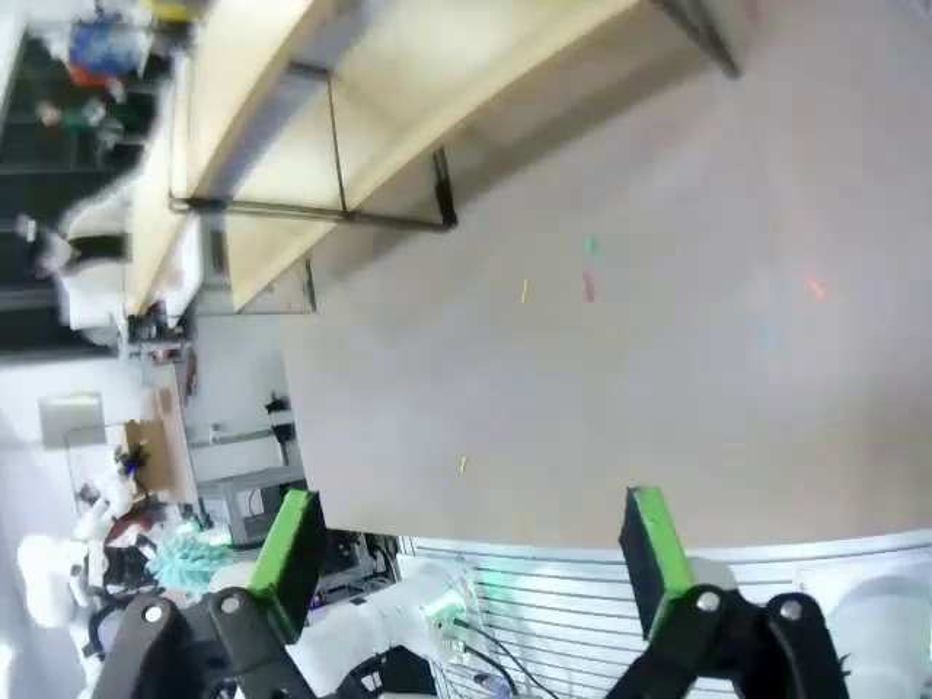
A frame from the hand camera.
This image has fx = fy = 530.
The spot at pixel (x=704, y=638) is 37.9 centimeters above the table.
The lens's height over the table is 46.5 centimeters.
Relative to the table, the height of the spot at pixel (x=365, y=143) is 15.8 centimeters.
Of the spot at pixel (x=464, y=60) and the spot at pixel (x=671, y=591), the spot at pixel (x=464, y=60) is lower.
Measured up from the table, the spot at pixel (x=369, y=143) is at 15.8 centimeters.
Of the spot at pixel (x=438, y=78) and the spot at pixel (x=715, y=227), the spot at pixel (x=715, y=227) is lower.
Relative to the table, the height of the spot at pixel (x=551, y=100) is 0.0 centimeters.
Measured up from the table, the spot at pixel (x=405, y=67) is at 15.8 centimeters.
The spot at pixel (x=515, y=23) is 16.2 centimeters above the table.
